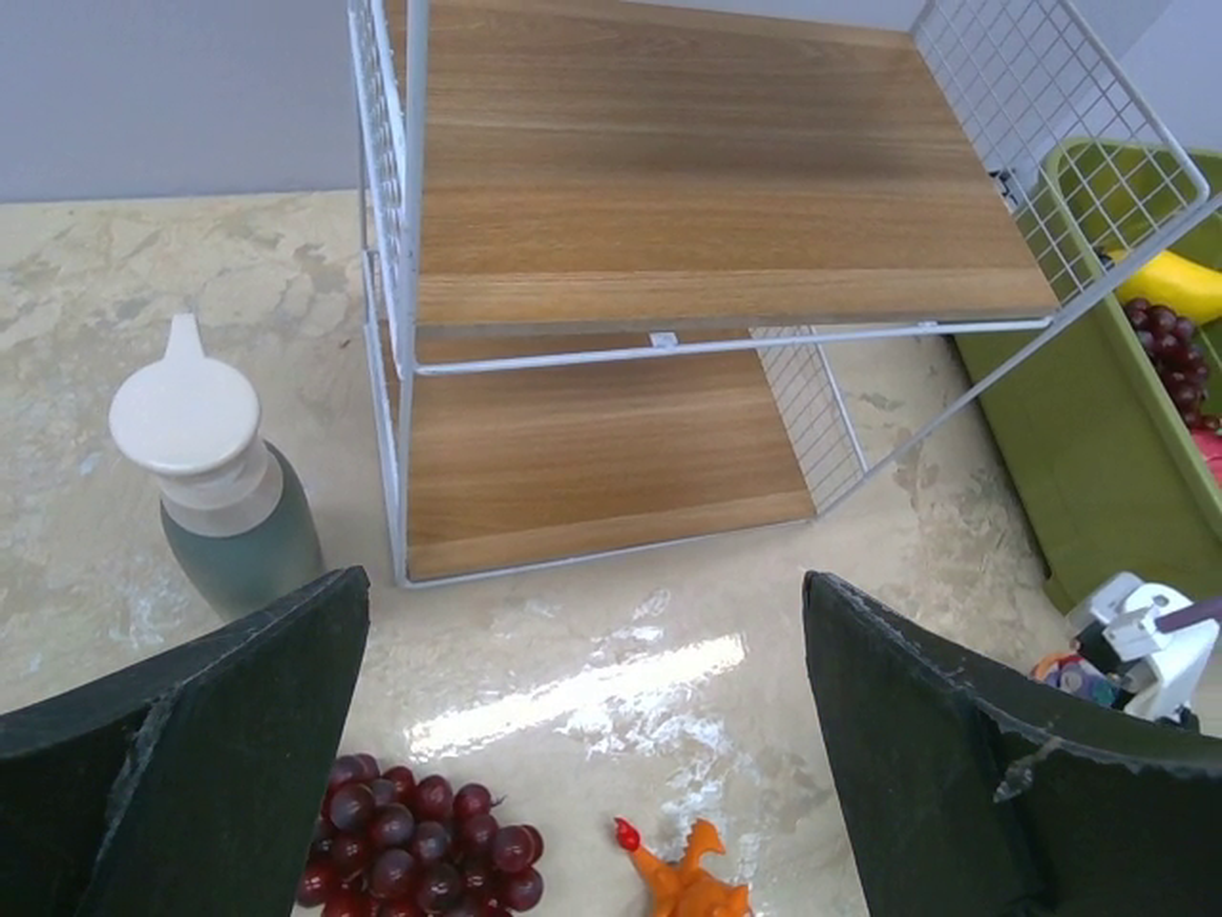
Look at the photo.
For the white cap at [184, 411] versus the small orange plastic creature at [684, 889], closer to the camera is the white cap.
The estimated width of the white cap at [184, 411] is 0.044m.
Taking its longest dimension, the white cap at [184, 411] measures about 0.077m.
